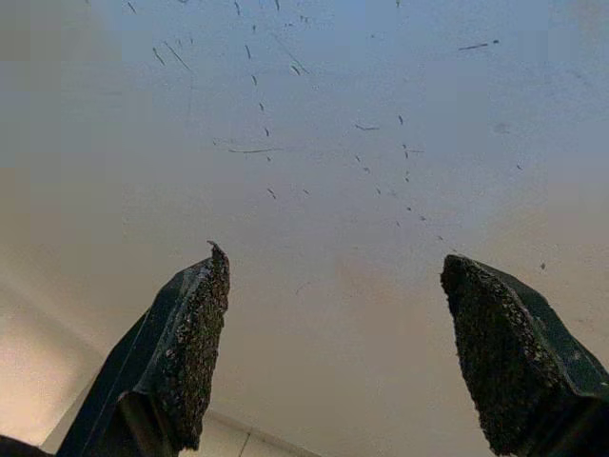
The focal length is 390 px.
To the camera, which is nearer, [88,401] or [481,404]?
[88,401]

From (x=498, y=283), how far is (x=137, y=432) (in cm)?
8.2

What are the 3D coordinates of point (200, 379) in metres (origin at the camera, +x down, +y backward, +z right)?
(0.035, -0.085, -0.023)

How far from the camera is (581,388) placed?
66mm

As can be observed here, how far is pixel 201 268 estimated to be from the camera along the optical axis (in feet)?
0.33

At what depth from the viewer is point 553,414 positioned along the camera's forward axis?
69 mm

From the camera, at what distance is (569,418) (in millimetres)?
67

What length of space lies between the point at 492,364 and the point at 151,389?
0.07 metres

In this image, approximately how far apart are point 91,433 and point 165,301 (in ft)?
0.09

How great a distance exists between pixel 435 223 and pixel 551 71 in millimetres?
72

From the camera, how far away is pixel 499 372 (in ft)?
0.27

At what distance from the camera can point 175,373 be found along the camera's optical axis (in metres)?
0.07

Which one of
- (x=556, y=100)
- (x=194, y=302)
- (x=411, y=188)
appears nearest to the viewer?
(x=194, y=302)

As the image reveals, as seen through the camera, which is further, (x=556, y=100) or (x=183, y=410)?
(x=556, y=100)

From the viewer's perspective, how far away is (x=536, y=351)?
0.07m

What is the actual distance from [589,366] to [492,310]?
0.067ft

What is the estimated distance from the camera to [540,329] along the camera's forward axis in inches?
3.01

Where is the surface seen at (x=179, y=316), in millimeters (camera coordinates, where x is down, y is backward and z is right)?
(19, -79, -26)

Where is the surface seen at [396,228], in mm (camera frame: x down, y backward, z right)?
(2, -177, 42)

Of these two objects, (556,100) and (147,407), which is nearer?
(147,407)

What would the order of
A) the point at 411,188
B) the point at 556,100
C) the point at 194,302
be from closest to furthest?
the point at 194,302
the point at 556,100
the point at 411,188

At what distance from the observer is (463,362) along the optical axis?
0.10m

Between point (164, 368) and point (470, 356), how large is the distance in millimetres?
74
